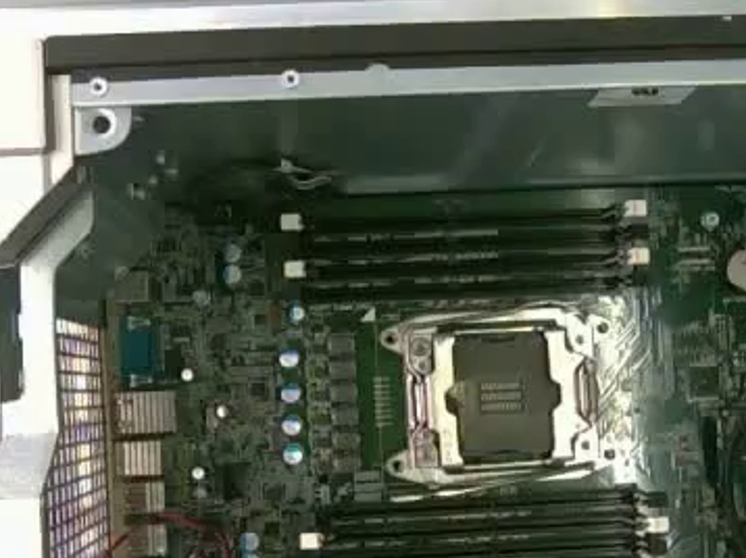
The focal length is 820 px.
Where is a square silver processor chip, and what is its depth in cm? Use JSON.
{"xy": [501, 386], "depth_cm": 36.0}
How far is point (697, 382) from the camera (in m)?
0.365
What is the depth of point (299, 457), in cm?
35.2
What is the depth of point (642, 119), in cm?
28.1
